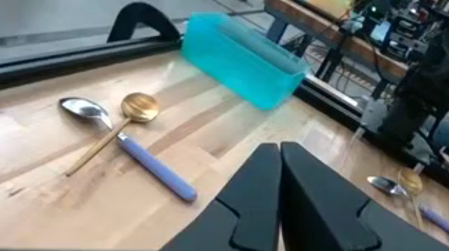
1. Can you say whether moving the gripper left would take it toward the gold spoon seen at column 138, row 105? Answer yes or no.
Yes
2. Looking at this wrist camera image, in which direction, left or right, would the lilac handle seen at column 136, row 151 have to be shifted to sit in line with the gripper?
right
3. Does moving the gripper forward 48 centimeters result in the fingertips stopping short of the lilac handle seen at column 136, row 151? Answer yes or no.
No
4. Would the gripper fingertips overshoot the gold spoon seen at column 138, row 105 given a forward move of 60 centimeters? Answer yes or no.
Yes
